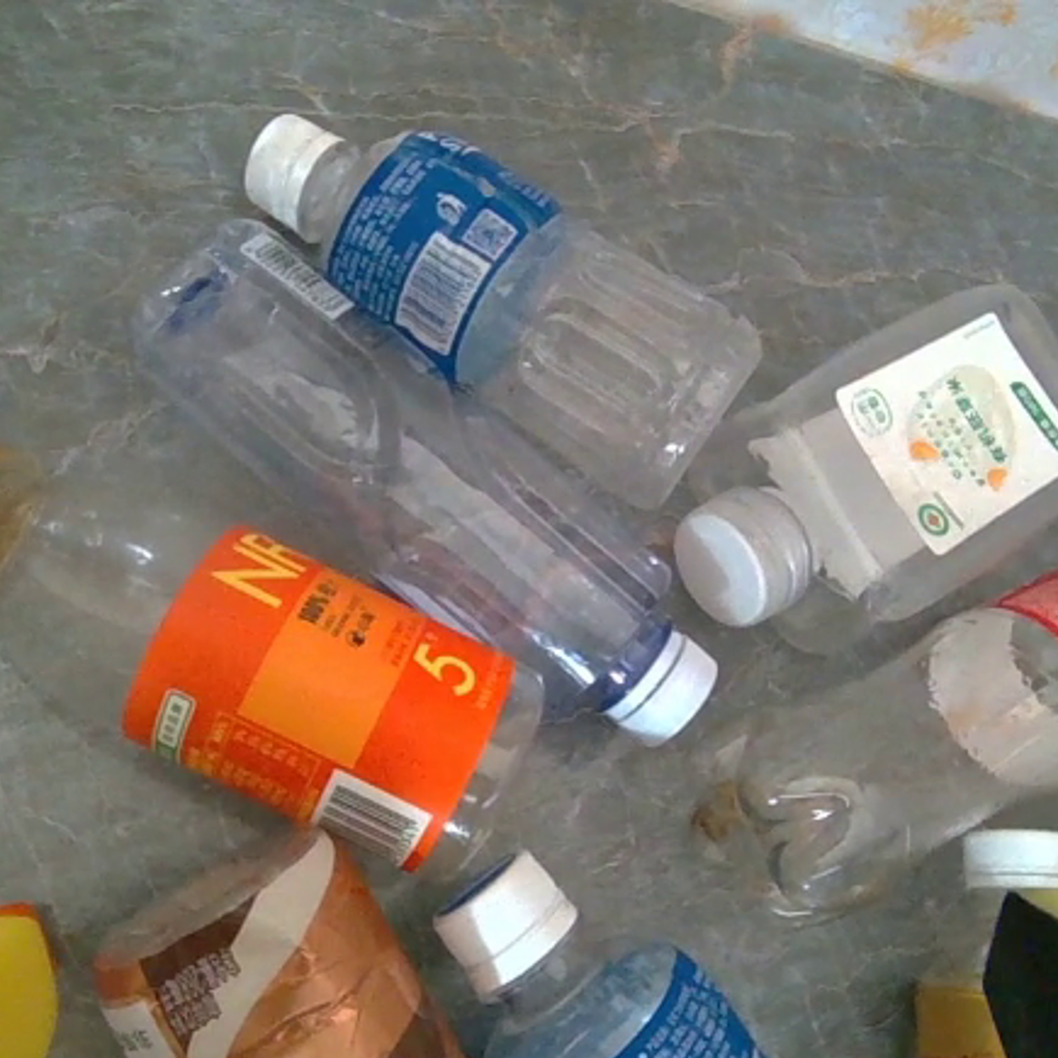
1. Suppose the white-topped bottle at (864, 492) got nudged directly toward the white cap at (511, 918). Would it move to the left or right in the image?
Left
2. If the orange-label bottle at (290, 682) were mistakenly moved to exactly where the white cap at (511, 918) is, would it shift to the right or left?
Right
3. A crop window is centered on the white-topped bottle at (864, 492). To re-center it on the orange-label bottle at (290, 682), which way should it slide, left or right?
Left
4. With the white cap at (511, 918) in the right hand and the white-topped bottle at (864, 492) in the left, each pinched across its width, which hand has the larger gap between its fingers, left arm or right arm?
Left arm
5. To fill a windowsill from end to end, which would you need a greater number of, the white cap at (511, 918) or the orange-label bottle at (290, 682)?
The white cap
